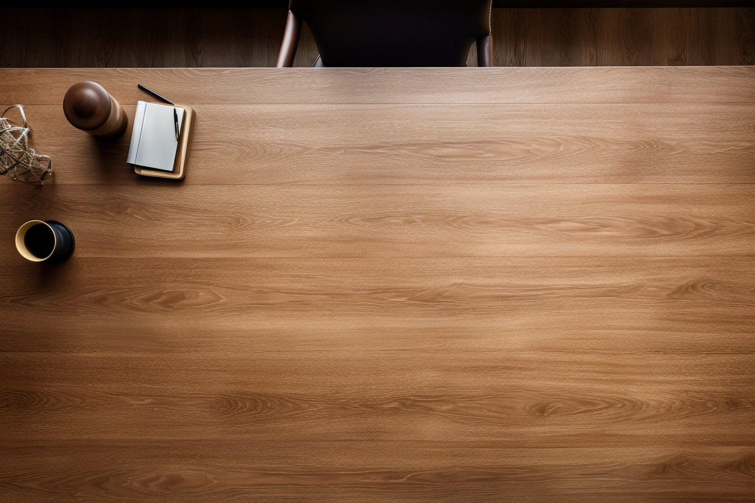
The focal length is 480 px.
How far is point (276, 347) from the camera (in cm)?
101.2
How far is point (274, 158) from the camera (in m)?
1.047
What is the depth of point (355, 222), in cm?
102.8
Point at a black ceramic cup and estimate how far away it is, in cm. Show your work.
Position in the image: (44, 241)
Endpoints: (16, 239), (74, 243)
Size in pixels = √((74 − 16)² + (243 − 239)²) = 58 px
Actual size ≈ 12.0 cm
Distance = focal length × actual size ÷ size in pixels = 480 × 12.0 ÷ 58 = 99.3 cm
